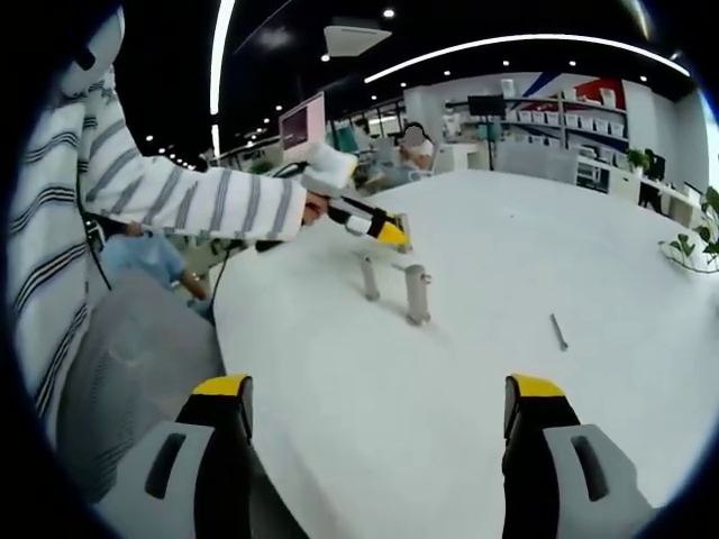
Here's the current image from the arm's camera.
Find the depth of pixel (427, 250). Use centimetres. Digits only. 38.2
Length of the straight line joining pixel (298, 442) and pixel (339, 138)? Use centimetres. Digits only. 205.5
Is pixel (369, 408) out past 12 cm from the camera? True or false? True
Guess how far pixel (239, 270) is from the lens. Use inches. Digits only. 18.2
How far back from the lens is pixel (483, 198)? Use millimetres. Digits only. 591
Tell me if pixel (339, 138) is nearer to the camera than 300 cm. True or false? True
